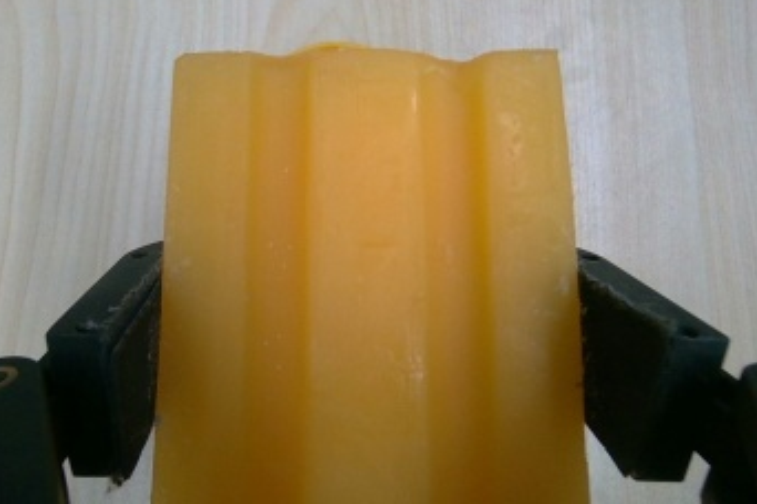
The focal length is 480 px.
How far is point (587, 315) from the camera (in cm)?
7.8
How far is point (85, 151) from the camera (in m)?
0.179
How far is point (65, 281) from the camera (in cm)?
17.2
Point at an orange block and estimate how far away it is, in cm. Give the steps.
Pixel: (366, 284)
Edges: (162, 274), (576, 274)
Apparent size = 576 - 162 = 414 px
True size ≈ 6.6 cm
Depth = focal length × true size / apparent size = 480 × 6.6 / 414 = 7.7 cm
